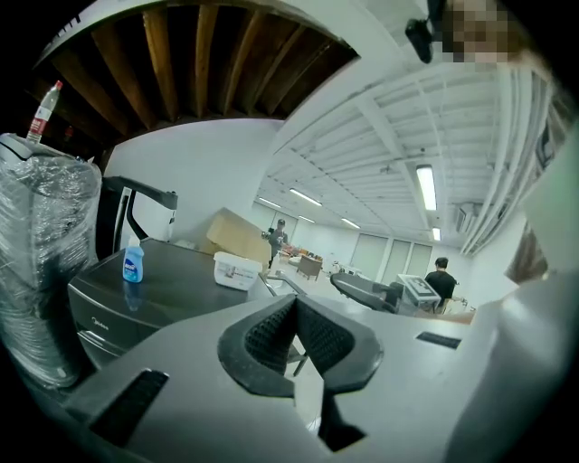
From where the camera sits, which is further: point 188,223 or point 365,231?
point 365,231

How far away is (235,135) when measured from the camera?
1344 millimetres

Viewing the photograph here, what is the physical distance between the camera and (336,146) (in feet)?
6.36

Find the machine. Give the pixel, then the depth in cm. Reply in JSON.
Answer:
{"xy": [172, 295], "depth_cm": 25.5}

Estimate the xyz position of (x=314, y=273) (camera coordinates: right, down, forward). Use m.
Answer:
(0.787, 1.575, 4.720)

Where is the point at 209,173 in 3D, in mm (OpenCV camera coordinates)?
(-903, -618, 1292)

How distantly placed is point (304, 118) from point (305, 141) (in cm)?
79.7

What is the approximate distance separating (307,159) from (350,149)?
95.7 cm

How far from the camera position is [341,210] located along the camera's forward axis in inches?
182.58

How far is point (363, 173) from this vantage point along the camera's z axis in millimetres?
2322

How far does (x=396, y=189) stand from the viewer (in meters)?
2.29

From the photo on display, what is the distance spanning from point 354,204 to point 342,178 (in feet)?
3.76

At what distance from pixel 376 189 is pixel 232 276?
3.20 meters

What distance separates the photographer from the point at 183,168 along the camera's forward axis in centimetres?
111.9

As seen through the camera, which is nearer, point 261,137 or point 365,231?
point 261,137

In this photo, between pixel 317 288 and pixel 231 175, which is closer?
pixel 231 175

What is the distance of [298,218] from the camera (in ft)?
19.40

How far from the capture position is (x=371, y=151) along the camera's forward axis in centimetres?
171.1
